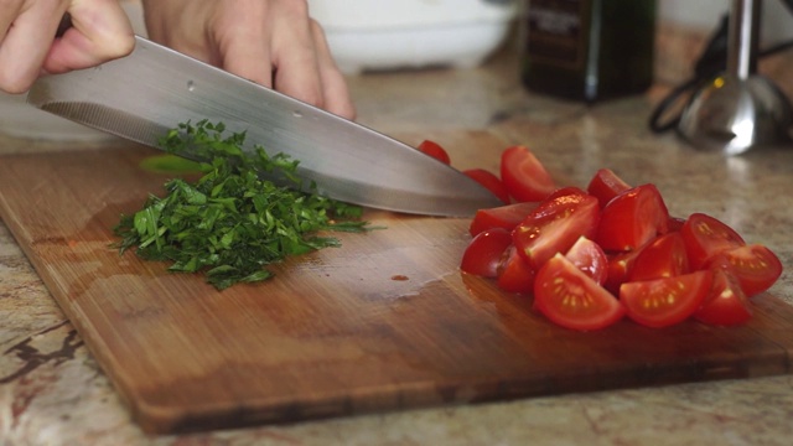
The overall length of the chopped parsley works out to 9.9 cm.
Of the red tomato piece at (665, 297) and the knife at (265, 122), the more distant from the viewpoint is the knife.
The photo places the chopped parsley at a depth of 77.3 cm.
